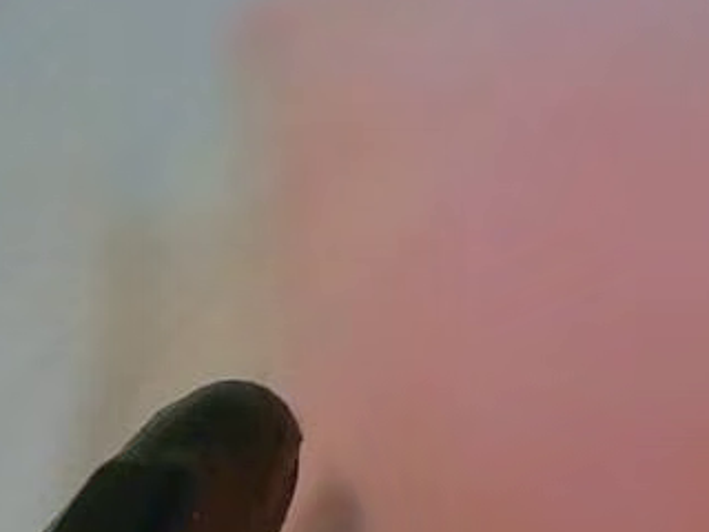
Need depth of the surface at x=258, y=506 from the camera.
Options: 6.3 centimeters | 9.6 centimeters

9.6 centimeters

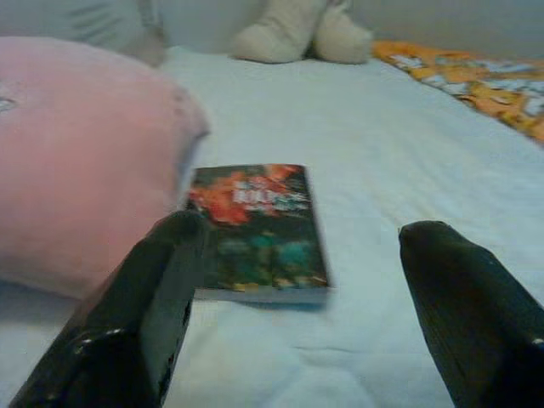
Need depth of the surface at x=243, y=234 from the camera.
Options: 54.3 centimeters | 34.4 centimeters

34.4 centimeters

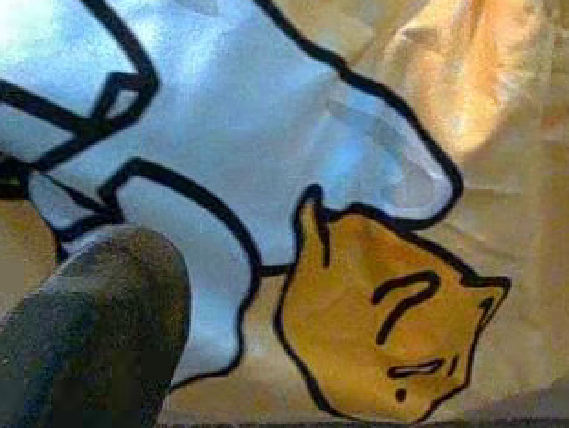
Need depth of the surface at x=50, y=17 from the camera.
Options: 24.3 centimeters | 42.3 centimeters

24.3 centimeters

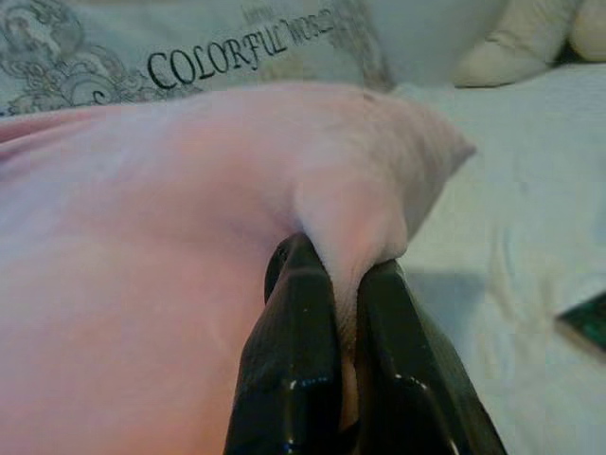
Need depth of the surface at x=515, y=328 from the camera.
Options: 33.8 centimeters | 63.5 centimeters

33.8 centimeters

